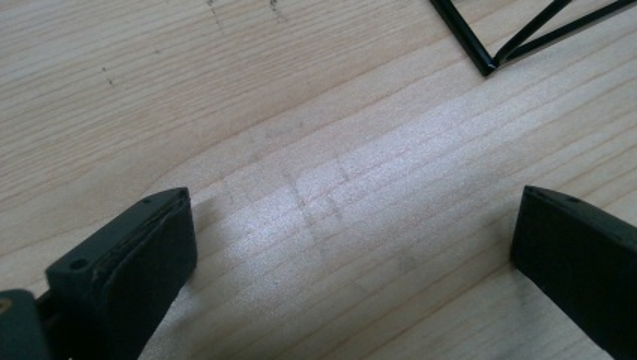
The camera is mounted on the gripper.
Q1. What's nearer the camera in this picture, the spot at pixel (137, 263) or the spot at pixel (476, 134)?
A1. the spot at pixel (137, 263)

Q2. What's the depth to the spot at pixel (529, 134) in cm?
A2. around 10.5 centimeters

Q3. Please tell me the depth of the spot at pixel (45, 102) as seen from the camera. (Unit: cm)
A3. around 11.2 centimeters

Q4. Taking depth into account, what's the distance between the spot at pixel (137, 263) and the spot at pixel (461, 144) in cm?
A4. around 9.6 centimeters

